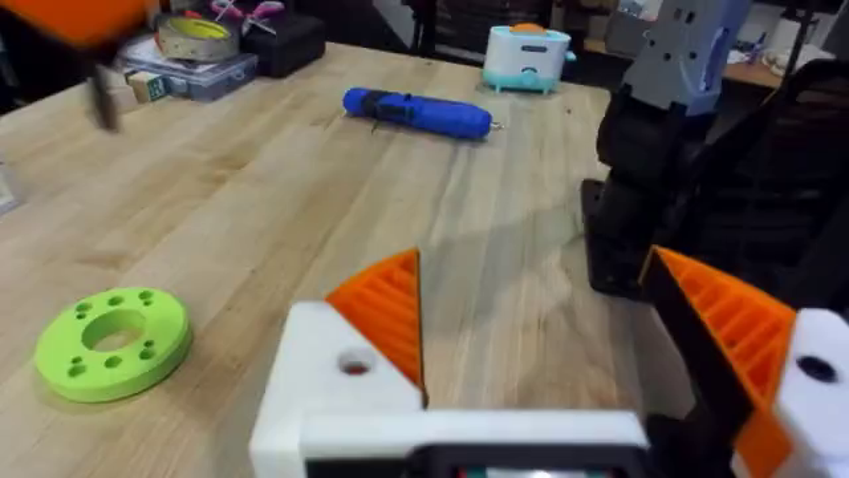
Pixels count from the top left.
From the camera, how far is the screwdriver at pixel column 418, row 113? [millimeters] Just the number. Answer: 647
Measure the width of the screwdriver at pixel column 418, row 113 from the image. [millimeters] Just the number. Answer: 44
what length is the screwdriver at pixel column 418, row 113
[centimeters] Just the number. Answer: 21.0
